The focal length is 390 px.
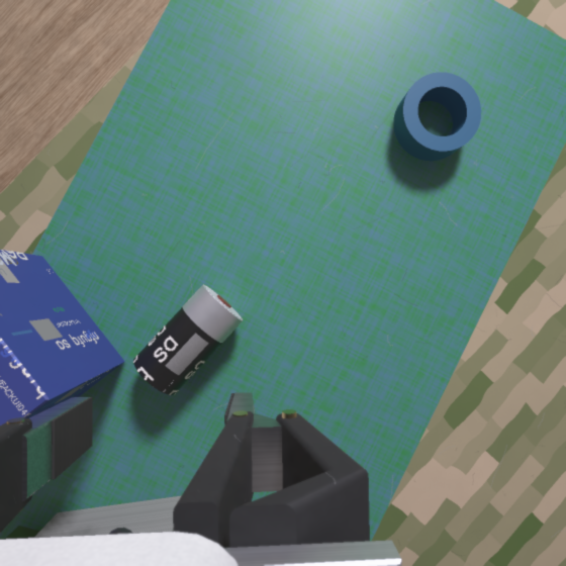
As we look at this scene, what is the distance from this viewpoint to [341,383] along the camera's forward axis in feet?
0.85

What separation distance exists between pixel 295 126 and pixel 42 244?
0.18m

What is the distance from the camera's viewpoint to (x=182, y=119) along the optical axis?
0.26 meters

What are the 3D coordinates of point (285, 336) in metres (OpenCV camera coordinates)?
(0.002, 0.035, 0.259)

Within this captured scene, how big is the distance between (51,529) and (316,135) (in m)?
0.29

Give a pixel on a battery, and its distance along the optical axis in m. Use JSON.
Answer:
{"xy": [187, 341], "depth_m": 0.224}

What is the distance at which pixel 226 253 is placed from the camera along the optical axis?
25.8 centimetres

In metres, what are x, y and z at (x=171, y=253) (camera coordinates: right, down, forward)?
(-0.073, -0.020, 0.257)

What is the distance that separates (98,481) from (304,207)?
0.22 meters

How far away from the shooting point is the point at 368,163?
26.4 cm

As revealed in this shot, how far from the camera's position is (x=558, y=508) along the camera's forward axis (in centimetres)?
26.6

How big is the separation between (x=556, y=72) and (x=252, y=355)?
28.6 cm

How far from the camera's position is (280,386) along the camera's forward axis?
0.26 metres

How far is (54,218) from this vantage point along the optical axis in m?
0.25

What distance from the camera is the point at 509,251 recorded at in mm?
268

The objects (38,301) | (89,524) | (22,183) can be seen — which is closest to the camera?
(38,301)

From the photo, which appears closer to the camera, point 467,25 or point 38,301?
point 38,301

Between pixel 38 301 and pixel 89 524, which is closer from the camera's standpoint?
pixel 38 301

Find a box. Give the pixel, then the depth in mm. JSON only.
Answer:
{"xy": [44, 340], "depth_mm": 191}
